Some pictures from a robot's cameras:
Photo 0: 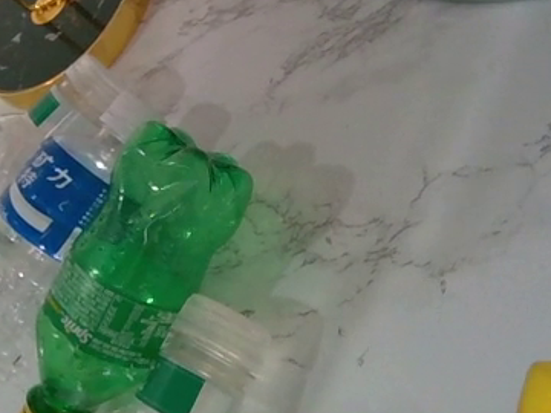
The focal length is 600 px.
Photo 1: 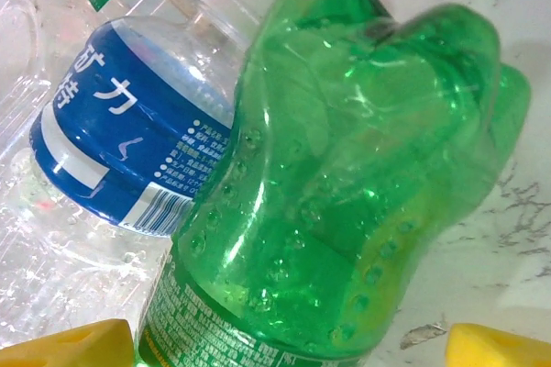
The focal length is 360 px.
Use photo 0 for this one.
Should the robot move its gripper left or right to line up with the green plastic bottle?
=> Left.
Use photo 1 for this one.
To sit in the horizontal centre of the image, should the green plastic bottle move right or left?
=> Left.
